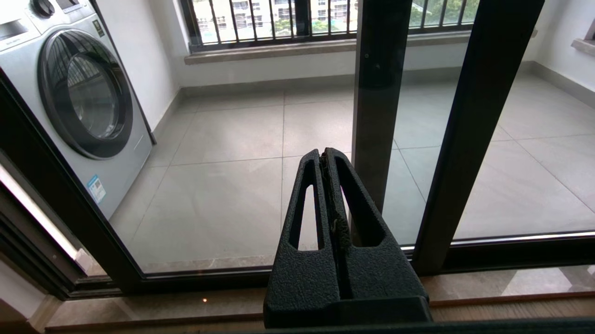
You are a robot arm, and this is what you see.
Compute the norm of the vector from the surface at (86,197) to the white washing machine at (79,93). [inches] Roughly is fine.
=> 24
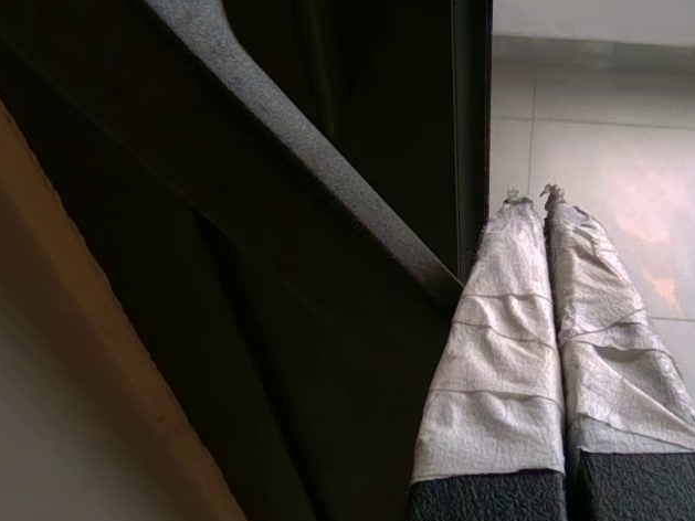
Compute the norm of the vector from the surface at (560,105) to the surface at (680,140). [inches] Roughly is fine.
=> 12
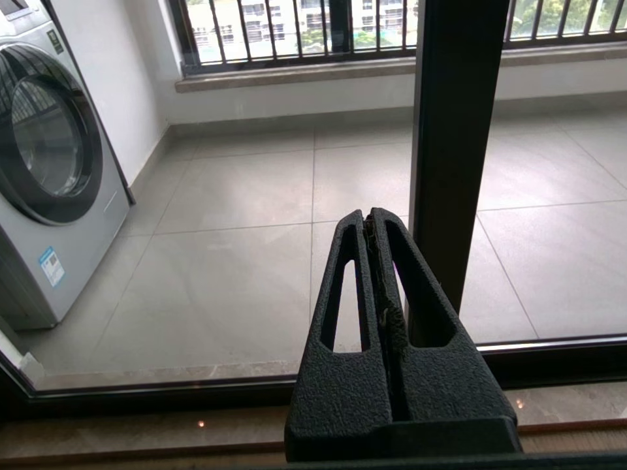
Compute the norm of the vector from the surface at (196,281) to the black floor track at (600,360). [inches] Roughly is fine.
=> 47
